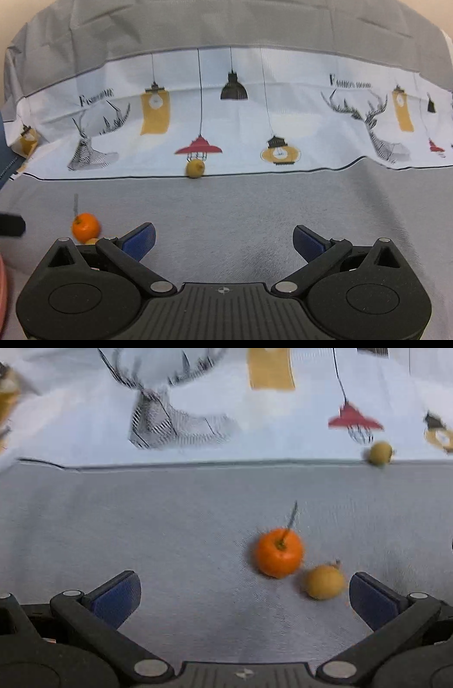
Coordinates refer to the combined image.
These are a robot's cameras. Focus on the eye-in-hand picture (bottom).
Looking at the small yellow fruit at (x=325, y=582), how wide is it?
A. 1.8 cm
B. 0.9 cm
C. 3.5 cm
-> C
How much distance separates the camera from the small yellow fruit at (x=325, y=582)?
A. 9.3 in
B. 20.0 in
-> A
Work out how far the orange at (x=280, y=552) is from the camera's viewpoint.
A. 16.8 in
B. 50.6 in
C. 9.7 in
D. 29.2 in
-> C
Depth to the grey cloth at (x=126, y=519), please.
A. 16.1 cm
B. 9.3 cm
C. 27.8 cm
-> C
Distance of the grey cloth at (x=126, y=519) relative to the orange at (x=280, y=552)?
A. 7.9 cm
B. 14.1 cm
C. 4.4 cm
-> B
